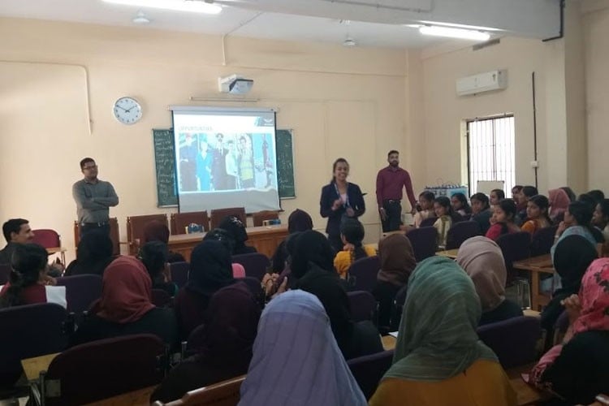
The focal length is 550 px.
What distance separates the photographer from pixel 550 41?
290 inches

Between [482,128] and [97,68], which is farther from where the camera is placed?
[482,128]

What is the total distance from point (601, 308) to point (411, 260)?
1743 millimetres

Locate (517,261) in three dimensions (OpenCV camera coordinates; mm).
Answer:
(1805, 499, 4648)

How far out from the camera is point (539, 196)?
18.1ft

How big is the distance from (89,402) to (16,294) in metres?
1.04

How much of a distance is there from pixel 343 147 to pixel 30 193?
484 cm

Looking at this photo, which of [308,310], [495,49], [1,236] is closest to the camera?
[308,310]

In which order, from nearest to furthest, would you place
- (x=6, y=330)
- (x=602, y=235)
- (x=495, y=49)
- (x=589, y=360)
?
1. (x=589, y=360)
2. (x=6, y=330)
3. (x=602, y=235)
4. (x=495, y=49)

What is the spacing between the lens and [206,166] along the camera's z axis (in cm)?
812

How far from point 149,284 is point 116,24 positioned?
5.62 m

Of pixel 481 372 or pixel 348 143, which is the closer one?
pixel 481 372

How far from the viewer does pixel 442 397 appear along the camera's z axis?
1.66m

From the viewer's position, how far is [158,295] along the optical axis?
3123 millimetres

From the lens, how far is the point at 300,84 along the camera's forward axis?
8.88 m

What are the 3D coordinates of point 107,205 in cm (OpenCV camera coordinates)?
(-223, 3, 622)

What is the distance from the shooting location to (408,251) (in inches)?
143

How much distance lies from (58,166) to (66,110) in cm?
75

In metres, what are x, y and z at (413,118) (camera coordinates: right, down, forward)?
(1.96, -1.53, 9.88)

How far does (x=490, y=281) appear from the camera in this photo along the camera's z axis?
100 inches

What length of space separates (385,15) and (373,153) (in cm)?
394

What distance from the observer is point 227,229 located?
4625mm

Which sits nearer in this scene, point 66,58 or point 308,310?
point 308,310
